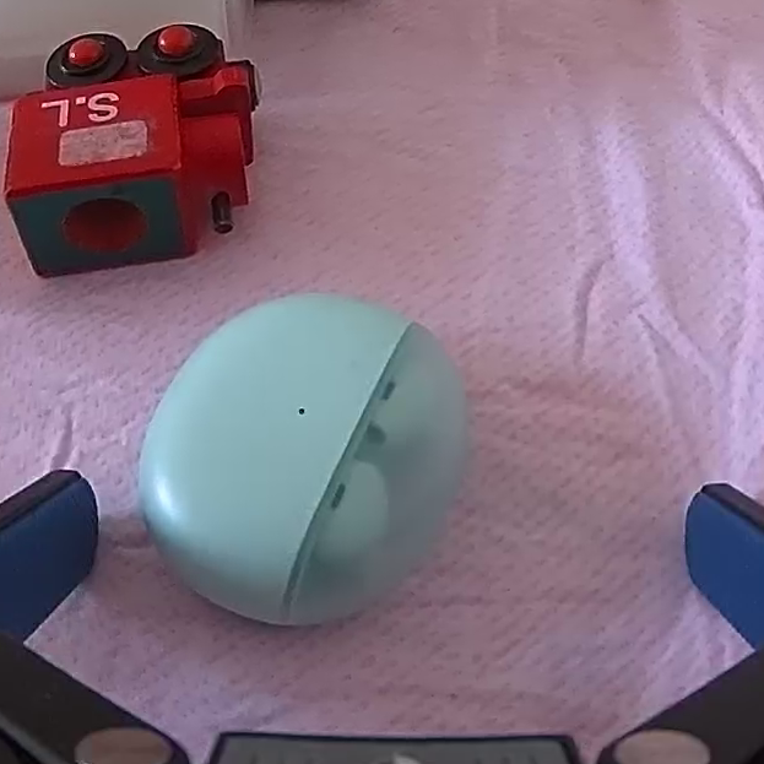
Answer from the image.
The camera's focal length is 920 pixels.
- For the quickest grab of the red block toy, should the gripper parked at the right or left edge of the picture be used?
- left
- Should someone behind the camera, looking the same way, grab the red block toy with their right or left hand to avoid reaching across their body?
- left
